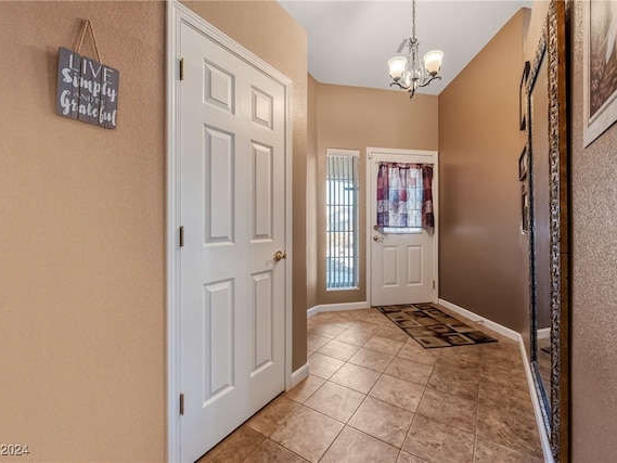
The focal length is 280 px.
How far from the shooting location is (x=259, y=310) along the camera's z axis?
1683 mm

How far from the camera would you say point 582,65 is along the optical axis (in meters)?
0.84

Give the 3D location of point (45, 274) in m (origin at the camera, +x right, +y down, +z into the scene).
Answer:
(-0.85, 0.14, 0.92)

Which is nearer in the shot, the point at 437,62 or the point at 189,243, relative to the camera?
the point at 189,243

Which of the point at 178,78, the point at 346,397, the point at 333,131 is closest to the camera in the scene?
the point at 178,78

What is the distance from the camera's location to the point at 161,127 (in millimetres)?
1202

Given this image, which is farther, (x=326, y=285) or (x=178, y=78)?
(x=326, y=285)

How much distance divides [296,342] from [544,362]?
1.41 metres

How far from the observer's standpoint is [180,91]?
1.25m

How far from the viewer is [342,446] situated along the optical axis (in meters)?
1.41

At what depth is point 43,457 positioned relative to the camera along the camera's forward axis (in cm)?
94

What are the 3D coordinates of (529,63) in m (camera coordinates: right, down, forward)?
(1.61, -1.22, 2.00)

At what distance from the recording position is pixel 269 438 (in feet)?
4.82

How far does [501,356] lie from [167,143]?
2.86m

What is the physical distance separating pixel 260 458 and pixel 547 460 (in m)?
1.31

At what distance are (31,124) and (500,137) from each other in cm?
335

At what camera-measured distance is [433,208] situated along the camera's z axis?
155 inches

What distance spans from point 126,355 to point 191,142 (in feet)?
3.04

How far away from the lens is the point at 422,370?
6.98 ft

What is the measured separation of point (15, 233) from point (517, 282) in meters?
3.23

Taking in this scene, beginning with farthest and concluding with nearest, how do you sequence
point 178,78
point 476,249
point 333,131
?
1. point 333,131
2. point 476,249
3. point 178,78

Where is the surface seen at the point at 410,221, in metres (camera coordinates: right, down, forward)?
(1.44, -0.14, 3.91)

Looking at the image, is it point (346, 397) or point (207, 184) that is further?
point (346, 397)
